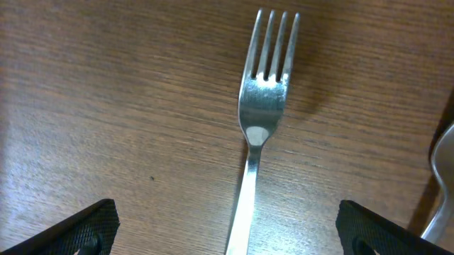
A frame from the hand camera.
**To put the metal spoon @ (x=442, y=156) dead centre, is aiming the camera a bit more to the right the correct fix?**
yes

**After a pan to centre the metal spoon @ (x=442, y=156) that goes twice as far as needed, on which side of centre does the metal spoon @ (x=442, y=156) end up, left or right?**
left

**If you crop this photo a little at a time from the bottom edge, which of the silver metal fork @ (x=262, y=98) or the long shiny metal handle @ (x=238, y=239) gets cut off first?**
the long shiny metal handle

